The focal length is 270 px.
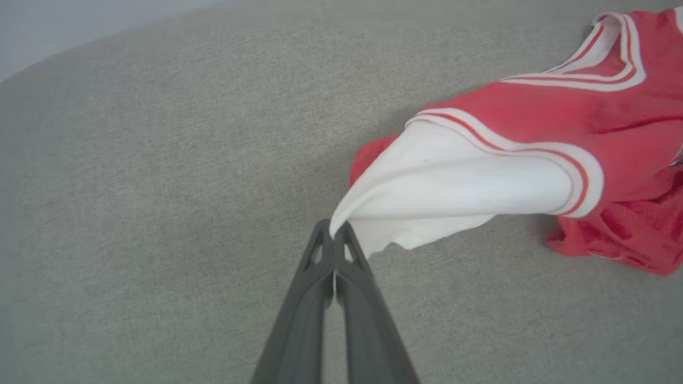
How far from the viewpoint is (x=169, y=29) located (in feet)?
0.862

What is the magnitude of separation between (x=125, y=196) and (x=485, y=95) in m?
0.284

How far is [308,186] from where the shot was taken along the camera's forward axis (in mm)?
209

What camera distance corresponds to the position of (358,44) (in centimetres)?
24.0

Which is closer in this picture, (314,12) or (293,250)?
(293,250)

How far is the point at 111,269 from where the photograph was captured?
20.4cm

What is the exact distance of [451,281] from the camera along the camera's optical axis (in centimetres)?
19.3

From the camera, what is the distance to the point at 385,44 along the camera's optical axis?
0.239 m

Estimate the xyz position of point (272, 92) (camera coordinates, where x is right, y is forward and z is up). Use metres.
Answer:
(-0.059, 0.231, 0.086)

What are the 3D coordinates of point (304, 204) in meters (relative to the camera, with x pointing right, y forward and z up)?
(-0.027, 0.206, -0.009)

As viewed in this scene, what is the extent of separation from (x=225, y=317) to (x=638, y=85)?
34.5cm

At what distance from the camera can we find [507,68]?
22.4 cm

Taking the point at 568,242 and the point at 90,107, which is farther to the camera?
the point at 90,107

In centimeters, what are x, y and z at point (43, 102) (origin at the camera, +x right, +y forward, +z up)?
(-30.0, 25.1, 8.9)

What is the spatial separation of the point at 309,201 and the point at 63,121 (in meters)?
0.254

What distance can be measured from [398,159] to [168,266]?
186 millimetres

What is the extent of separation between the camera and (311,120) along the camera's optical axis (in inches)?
8.73

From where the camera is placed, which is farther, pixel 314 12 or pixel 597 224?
pixel 314 12

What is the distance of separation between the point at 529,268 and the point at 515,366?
0.068m

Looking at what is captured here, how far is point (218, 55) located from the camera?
0.810 ft

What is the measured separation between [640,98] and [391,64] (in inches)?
7.29
